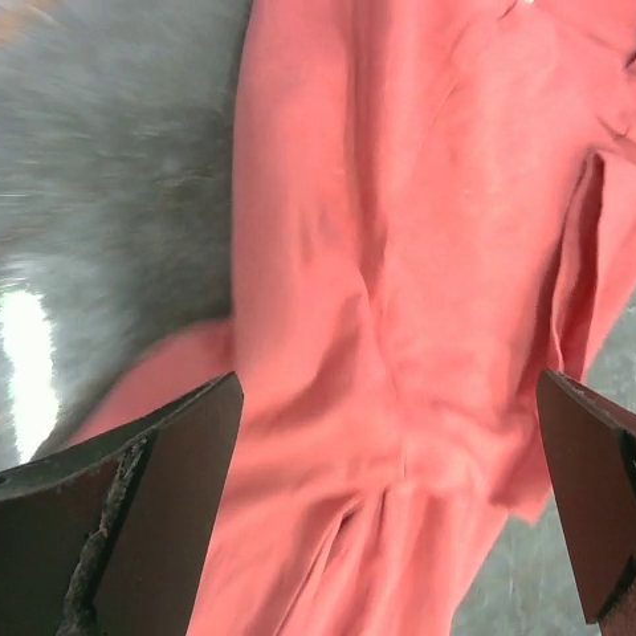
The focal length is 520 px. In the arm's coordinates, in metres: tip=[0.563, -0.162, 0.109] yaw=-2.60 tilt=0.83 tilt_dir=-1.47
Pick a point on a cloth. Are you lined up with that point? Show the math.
Cloth: pixel (467, 172)
Going straight down, the gripper lands at: (309, 339)
Gap right in the picture ≈ 0.083 m
Gap up in the picture ≈ 0.074 m
Picture right, in the arm's axes = (cos(yaw), sin(yaw)) = (cos(-2.60), sin(-2.60)) = (-0.857, -0.516)
Picture up, in the arm's axes = (-sin(yaw), cos(yaw)) = (0.516, -0.857)
Move = gap right × picture right + gap up × picture up = 0.083 × (-0.857, -0.516) + 0.074 × (0.516, -0.857) = (-0.033, -0.106) m
Goal = tip + move = (0.563, -0.162) + (-0.033, -0.106) = (0.530, -0.268) m
Length of the move = √((-0.033)² + (-0.106)²) = 0.111 m
Lined up (within 0.02 m)? 0.111 ≥ 0.02, so no
